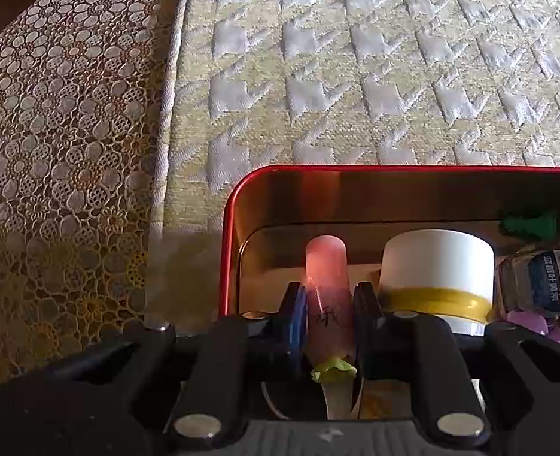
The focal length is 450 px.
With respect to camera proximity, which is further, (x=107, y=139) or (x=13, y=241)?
(x=107, y=139)

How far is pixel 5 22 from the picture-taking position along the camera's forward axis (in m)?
0.99

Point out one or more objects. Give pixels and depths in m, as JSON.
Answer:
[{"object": "pink popsicle toy", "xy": [327, 285], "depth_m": 0.142}, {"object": "white bottle", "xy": [436, 272], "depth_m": 0.144}, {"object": "red tin box", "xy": [431, 172], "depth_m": 0.150}, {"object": "quilted mattress", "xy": [423, 39], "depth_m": 0.258}]

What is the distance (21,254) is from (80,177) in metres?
0.05

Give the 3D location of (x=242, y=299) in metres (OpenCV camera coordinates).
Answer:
(-0.016, 0.031, 0.192)

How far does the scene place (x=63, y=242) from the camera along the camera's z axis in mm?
212

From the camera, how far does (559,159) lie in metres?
0.22

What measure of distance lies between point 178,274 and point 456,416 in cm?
15.8

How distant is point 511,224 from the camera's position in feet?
0.62

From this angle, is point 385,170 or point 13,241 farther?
point 13,241

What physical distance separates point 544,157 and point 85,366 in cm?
24.7

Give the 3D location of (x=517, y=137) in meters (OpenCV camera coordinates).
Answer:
(0.136, -0.050, 0.228)

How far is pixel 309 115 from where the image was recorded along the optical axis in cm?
23.4

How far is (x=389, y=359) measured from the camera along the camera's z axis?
9.4cm

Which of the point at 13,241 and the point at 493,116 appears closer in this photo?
the point at 13,241

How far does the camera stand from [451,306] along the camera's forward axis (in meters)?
0.14

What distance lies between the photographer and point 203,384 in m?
0.07

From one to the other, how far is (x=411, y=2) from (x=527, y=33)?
89mm
